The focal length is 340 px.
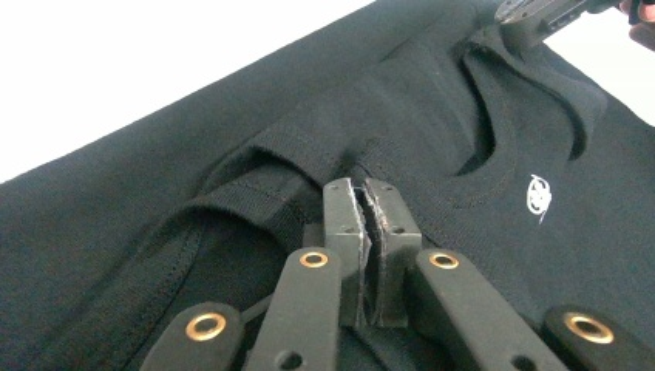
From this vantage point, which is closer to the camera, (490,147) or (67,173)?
(67,173)

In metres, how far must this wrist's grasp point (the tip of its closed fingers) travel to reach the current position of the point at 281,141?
0.033

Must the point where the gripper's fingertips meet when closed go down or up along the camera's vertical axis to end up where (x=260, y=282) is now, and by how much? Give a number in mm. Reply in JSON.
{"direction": "down", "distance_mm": 20}

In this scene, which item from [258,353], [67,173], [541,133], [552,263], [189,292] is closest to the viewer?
[258,353]

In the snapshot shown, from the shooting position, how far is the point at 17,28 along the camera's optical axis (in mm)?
139

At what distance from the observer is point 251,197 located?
94 mm

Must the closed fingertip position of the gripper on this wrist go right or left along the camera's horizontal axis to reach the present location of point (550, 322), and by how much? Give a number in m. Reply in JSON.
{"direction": "right", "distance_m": 0.028}

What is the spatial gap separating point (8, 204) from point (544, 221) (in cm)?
23.0

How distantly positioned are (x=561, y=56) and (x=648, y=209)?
14.9 cm

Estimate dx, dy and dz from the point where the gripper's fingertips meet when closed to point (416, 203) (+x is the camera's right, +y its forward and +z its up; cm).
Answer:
(2.2, 0.6, 0.1)

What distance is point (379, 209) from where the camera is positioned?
0.090 metres

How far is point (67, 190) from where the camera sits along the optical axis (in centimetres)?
11.5

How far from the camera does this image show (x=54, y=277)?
4.02 inches

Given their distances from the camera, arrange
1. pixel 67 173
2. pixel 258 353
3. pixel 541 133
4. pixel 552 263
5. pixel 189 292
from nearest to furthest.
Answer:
1. pixel 258 353
2. pixel 189 292
3. pixel 67 173
4. pixel 552 263
5. pixel 541 133

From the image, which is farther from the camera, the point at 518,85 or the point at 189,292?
the point at 518,85

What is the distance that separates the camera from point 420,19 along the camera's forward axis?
22.7cm

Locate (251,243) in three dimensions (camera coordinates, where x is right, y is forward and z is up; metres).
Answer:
(-0.023, 0.099, -0.017)

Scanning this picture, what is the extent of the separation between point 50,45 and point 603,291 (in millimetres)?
284

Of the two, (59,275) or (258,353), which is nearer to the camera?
(258,353)

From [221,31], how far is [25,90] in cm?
8.9

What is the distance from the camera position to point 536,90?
0.639ft

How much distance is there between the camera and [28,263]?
10.2 cm

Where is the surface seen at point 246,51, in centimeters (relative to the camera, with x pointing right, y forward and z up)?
(-4.2, 17.4, 7.0)

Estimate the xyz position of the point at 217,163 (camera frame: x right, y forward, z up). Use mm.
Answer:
(-45, 137, 9)

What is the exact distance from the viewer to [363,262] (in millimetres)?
82

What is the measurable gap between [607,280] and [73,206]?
24.6 centimetres

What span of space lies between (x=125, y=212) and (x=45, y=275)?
0.028m
